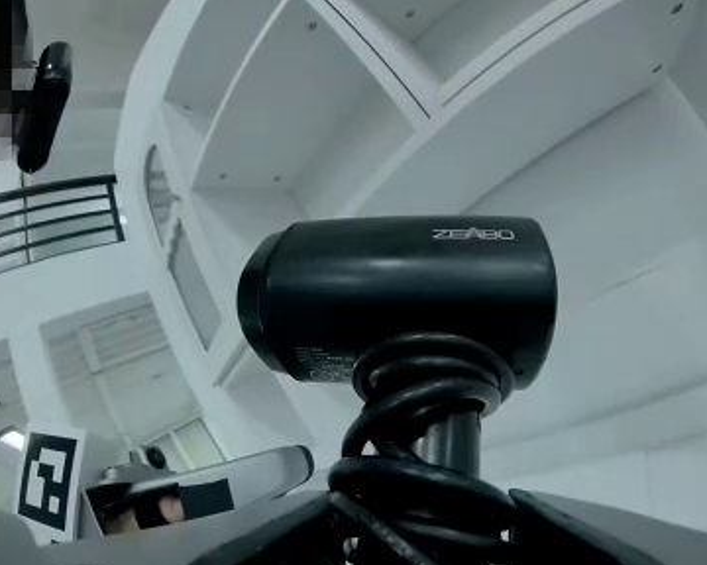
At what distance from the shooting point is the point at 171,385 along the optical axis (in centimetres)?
385.9

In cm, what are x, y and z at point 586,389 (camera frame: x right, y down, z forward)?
(36.9, 15.9, 35.7)

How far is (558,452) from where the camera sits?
1.239 ft

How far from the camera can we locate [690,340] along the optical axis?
244mm

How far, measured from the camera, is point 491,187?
0.429 meters

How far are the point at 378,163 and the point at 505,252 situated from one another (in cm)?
51.8

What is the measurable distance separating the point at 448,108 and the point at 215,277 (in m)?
0.460

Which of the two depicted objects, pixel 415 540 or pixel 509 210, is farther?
pixel 509 210

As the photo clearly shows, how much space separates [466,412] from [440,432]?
0.011 meters

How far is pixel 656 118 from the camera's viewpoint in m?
0.261

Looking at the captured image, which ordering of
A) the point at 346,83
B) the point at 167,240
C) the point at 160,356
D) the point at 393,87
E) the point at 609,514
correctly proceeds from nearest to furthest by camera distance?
the point at 609,514 < the point at 393,87 < the point at 346,83 < the point at 167,240 < the point at 160,356

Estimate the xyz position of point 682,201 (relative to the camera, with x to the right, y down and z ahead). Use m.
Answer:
(0.418, -0.142, 0.251)

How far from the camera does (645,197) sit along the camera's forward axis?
288mm

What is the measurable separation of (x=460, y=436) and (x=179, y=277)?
2.476 ft

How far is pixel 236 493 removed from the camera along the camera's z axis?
13.9 cm

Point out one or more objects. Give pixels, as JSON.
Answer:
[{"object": "coiled cord", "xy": [411, 501]}]

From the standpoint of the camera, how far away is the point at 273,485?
15.0cm

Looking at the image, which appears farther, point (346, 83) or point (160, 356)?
point (160, 356)
